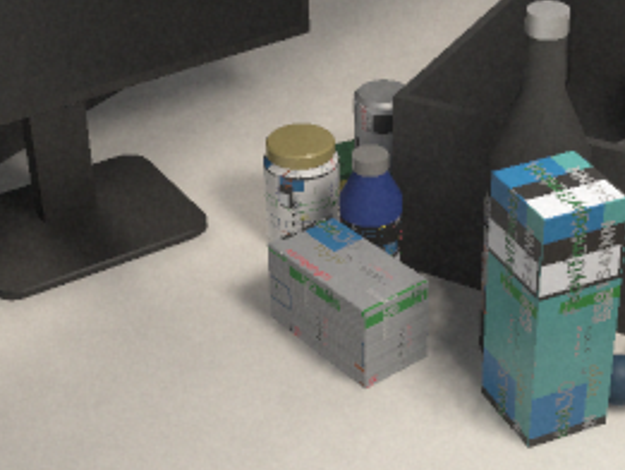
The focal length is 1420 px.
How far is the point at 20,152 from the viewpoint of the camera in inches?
58.07

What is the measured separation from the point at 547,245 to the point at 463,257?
0.262 m

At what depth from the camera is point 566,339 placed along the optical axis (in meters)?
1.038

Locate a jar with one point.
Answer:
(300, 178)

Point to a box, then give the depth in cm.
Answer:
(551, 296), 101.0 cm

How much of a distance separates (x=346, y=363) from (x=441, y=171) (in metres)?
0.186

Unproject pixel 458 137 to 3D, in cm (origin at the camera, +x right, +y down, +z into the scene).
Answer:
(12.0, -8.0, 118.1)

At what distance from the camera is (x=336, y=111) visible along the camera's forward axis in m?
1.529

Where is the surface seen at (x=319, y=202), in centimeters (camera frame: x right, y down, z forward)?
(0.6, -2.9, 127.4)

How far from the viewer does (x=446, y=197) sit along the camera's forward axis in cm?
121.9

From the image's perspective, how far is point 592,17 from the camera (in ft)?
4.942

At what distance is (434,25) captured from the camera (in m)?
1.699

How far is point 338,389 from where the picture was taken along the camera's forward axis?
114.4cm

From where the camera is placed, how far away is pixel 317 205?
127.4 cm
